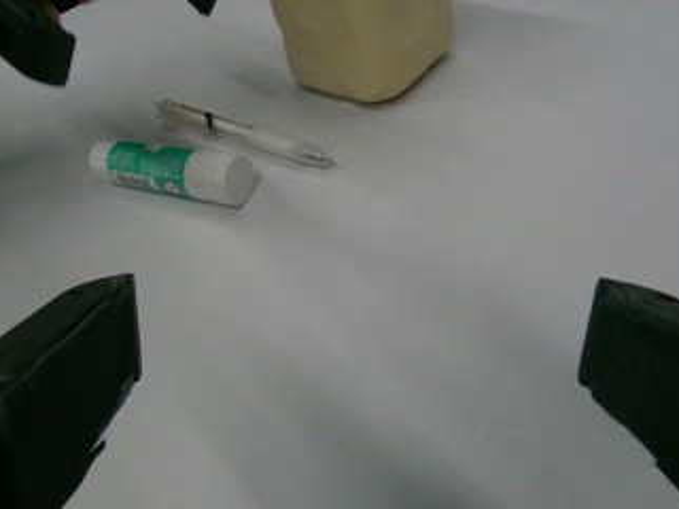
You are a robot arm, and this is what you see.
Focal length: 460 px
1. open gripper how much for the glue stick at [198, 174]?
2.4 centimetres.
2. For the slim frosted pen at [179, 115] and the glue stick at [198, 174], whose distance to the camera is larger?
The slim frosted pen.
